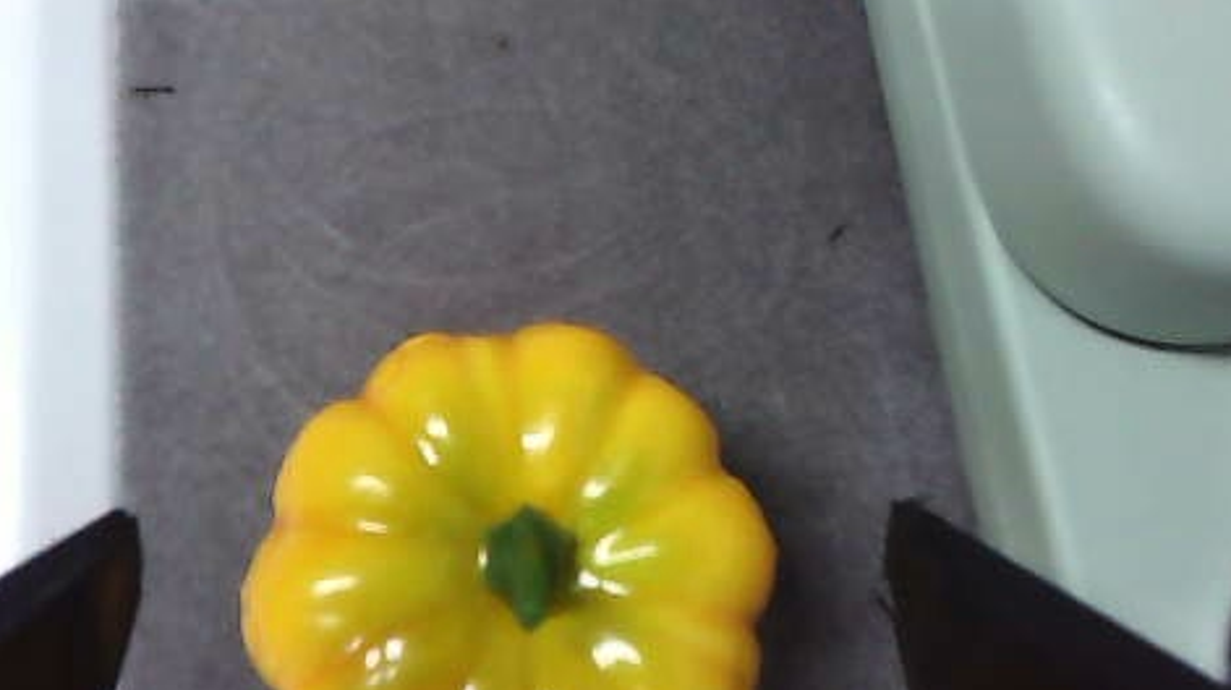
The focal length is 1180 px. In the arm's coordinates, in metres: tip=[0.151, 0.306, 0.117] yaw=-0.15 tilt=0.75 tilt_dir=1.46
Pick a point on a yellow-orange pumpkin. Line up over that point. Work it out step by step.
Yellow-orange pumpkin: pixel (510, 594)
Where the gripper would land: (526, 588)
Gap right in the picture ≈ -0.002 m
Gap up in the picture ≈ 0.000 m
Picture right, in the arm's axes = (cos(yaw), sin(yaw)) = (cos(-0.15), sin(-0.15)) = (0.989, -0.149)
Picture up, in the arm's axes = (-sin(yaw), cos(yaw)) = (0.149, 0.989)
Move = gap right × picture right + gap up × picture up = -0.002 × (0.989, -0.149) + 0.000 × (0.149, 0.989) = (-0.002, 0.000) m
Target = tip + move = (0.151, 0.306) + (-0.002, 0.000) = (0.149, 0.306) m
Distance to move = √((-0.002)² + 0.000²) = 0.002 m
Lined up before the move (within 0.02 m)? 0.002 < 0.02, so yes
